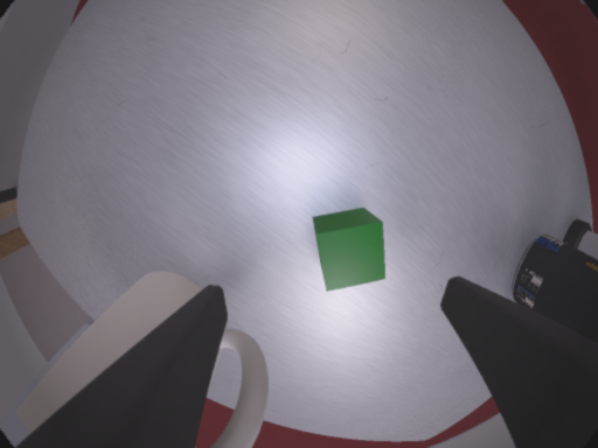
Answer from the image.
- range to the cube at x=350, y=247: 0.08 m
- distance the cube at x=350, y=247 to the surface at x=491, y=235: 0.11 m
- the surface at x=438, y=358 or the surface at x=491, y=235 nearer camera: the surface at x=491, y=235
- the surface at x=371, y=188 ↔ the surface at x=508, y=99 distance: 0.12 m
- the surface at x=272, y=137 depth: 0.10 m
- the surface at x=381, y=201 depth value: 0.10 m
